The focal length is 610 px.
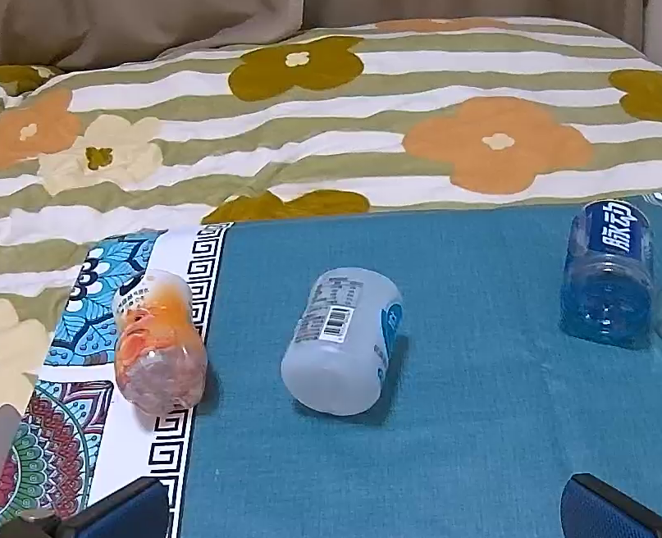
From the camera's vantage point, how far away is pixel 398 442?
35.3cm

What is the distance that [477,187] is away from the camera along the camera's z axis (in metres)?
0.859

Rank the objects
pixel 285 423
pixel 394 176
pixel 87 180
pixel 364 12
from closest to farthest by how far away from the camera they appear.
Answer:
pixel 285 423 → pixel 394 176 → pixel 87 180 → pixel 364 12

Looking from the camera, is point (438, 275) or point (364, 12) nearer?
point (438, 275)

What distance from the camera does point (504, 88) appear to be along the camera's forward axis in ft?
3.484

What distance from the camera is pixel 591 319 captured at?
38.2 cm

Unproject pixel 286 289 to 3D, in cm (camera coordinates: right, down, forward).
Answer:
(-3.4, 1.6, 46.4)

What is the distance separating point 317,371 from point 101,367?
0.181 meters

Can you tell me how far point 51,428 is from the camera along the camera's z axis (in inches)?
15.15

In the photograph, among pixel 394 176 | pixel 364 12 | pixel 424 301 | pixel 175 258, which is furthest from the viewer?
pixel 364 12

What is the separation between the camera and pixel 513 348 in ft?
1.307

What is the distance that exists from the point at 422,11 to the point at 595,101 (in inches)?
25.08

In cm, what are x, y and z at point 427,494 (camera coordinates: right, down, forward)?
(5.4, 12.6, 32.5)

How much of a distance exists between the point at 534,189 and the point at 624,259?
50.3 cm

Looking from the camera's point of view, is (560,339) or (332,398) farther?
(560,339)

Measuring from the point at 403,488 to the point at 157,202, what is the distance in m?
0.723

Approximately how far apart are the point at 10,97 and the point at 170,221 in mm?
848

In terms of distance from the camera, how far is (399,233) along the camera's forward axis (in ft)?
1.645

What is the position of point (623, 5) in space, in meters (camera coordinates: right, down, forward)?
(0.751, -0.721, 1.379)

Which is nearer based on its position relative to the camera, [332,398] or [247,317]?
[332,398]

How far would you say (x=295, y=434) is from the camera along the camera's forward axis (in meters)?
0.366

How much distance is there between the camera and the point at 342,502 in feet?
1.075

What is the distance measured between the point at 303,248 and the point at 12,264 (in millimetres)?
607
